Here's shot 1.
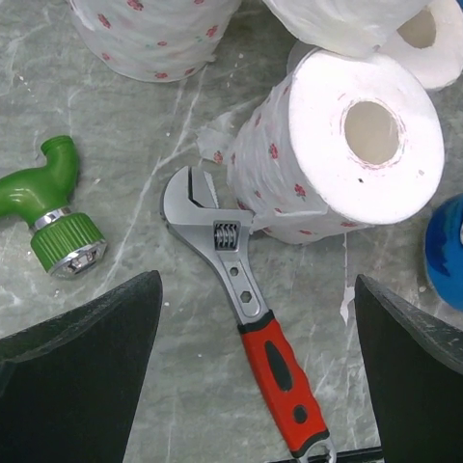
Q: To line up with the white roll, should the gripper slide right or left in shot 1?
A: right
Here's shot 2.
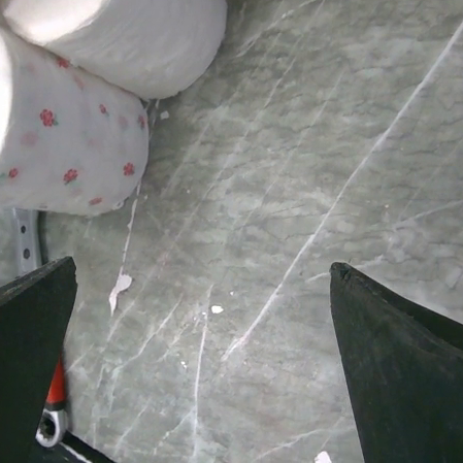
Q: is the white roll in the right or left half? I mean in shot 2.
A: left
